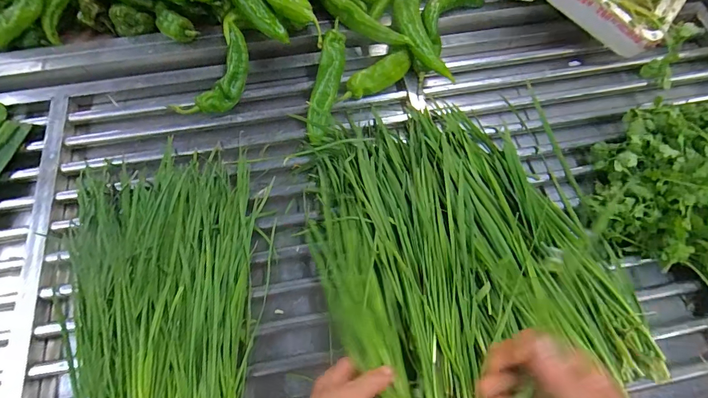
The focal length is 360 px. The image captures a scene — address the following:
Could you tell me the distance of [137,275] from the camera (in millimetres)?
434

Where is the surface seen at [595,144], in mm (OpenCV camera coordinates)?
(375, -84, 561)

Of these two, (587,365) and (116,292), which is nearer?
(587,365)

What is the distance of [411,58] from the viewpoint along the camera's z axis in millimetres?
590

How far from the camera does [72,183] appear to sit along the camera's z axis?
552 millimetres

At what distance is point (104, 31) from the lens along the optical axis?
67.6cm

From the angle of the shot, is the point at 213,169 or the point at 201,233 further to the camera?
the point at 213,169

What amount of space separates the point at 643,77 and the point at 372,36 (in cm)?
50.2

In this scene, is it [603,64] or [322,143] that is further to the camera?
[603,64]

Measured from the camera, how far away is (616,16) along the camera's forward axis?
0.561 m

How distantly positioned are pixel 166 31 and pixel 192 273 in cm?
41.0

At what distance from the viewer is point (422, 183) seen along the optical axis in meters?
0.480

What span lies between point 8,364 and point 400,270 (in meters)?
0.493

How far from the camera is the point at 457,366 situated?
0.369m

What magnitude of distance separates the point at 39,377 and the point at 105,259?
0.160 metres

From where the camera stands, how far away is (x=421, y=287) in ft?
1.328

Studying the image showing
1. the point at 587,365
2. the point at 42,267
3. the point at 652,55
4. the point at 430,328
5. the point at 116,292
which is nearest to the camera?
the point at 587,365

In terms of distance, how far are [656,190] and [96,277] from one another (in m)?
0.718

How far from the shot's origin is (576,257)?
462 mm

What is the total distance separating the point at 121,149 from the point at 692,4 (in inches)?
41.95

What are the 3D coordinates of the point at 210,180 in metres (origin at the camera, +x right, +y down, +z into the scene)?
(-0.208, -0.027, 0.522)

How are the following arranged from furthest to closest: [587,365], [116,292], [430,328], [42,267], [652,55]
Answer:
1. [652,55]
2. [42,267]
3. [116,292]
4. [430,328]
5. [587,365]

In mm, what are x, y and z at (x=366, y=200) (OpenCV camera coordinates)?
(17, 2, 472)
